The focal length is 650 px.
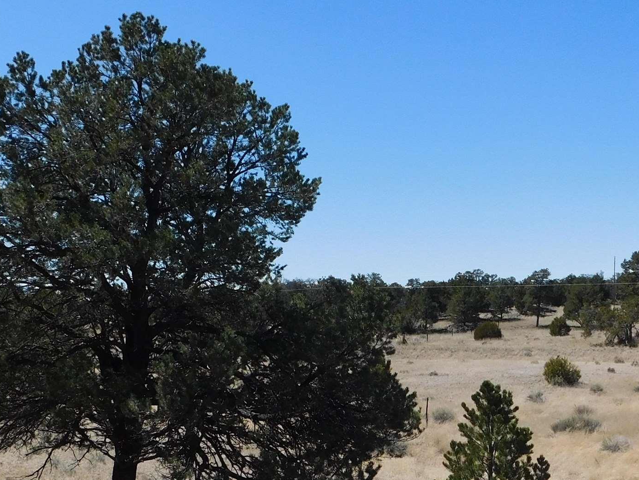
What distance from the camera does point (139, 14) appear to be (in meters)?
14.8

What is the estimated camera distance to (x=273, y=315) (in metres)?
14.4

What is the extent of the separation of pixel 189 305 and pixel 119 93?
4.72 meters

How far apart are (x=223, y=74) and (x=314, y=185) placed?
10.2ft

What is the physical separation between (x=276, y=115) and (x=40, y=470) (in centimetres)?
1037

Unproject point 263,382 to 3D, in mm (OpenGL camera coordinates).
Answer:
(-1244, -3141, -14147)

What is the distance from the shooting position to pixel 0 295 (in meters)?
13.3

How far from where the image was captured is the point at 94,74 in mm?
14512

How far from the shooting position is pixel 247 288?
13838 millimetres

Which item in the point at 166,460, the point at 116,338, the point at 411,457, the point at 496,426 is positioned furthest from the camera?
the point at 411,457

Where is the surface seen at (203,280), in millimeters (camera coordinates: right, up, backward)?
(-2424, -859, -13502)

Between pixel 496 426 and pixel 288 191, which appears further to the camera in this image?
pixel 288 191

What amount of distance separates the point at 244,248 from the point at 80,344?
5.13 metres

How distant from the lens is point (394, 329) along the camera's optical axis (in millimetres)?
14441

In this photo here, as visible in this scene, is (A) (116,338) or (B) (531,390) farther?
(B) (531,390)

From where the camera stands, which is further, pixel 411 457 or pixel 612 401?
pixel 612 401

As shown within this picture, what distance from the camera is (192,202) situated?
14.2m

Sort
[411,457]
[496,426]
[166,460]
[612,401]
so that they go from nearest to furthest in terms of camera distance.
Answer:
[496,426]
[166,460]
[411,457]
[612,401]

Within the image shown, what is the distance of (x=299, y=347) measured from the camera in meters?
13.5

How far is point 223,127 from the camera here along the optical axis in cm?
1417

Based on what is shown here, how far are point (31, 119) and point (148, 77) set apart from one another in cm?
273

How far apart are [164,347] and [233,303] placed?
10.3 feet

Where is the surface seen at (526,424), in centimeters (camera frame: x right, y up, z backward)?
(1020, -912, -3172)
